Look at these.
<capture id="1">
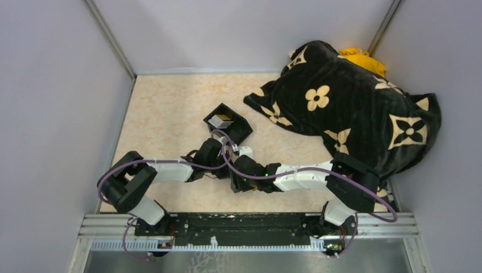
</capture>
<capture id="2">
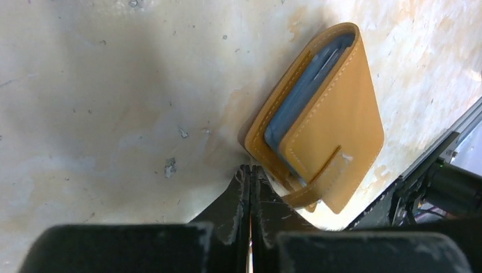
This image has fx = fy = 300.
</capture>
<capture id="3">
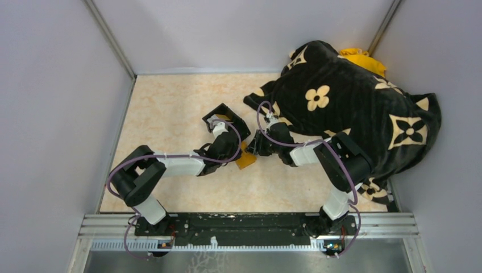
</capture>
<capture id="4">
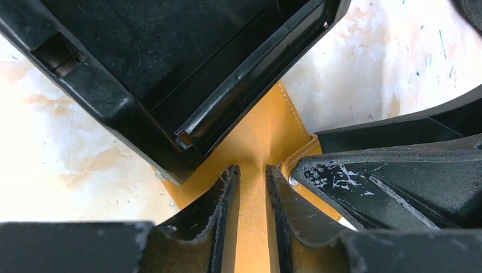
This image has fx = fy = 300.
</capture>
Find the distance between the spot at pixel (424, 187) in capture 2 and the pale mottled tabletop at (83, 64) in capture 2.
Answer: 432 millimetres
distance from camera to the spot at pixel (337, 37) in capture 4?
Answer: 190 millimetres
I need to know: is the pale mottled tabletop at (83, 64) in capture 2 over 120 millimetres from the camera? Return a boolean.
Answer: false
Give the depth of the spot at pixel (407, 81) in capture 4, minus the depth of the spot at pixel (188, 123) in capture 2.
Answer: 103 millimetres
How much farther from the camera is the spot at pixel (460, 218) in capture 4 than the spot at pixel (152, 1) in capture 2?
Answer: 31 millimetres
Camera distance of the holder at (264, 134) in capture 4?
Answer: 157 millimetres
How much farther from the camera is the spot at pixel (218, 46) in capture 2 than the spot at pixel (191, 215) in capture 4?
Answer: 29 millimetres
